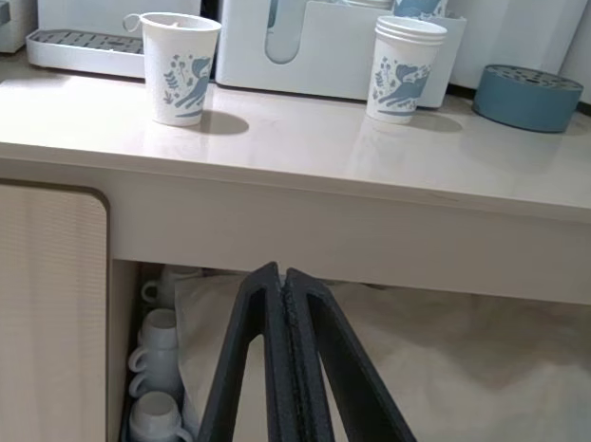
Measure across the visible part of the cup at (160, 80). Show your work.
Physical span ≈ 10.1 cm
Opposite edges: (153, 118), (173, 13)
Apparent span = √((173 - 153)² + (118 - 13)²) = 107 px
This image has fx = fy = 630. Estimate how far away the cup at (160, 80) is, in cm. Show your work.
Distance = focal length · physical span / apparent span = 630 · 10.1 / 107 = 59.5 cm
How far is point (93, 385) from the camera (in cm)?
65.7
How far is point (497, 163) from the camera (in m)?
0.631
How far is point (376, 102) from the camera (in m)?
0.697
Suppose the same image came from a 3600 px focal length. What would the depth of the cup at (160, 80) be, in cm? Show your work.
Distance = focal length · physical span / apparent span = 3600 · 10.1 / 107 = 339.8 cm
